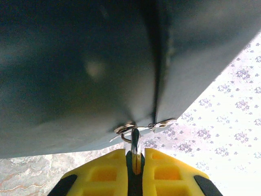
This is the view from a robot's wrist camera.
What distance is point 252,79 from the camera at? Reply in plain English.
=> From the lens, point 252,79 is about 58.9 cm away.
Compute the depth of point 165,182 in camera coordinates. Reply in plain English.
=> Along the camera's viewing axis, point 165,182 is 5.9 cm out.
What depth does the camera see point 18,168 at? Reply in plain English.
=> Point 18,168 sits 12.7 cm from the camera.
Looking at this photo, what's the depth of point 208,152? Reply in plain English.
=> In this image, the depth of point 208,152 is roughly 58.9 cm.
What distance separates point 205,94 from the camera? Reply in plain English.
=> The z-distance from the camera to point 205,94 is 60.9 cm.
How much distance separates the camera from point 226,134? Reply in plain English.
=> From where the picture was taken, point 226,134 is about 58.6 cm away.
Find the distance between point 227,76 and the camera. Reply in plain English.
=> Seen from the camera, point 227,76 lies at a depth of 60.4 cm.
